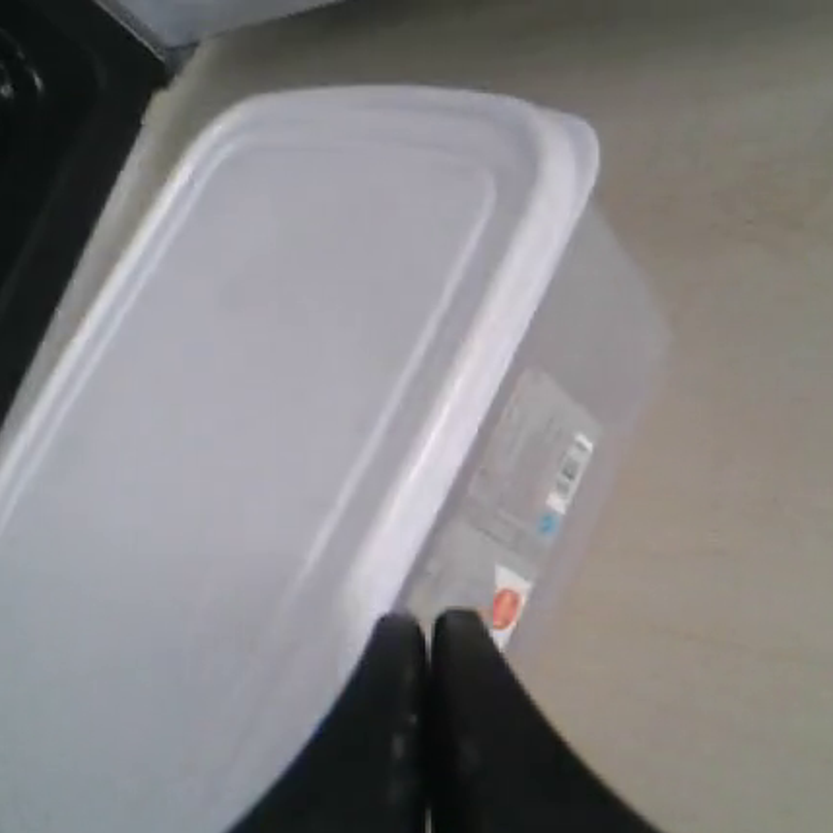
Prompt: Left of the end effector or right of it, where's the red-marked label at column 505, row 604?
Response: right

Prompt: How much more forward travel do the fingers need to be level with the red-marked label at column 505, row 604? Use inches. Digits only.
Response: 2.6

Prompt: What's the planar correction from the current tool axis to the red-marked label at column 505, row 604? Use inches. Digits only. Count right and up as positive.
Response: [0.7, -1.1]

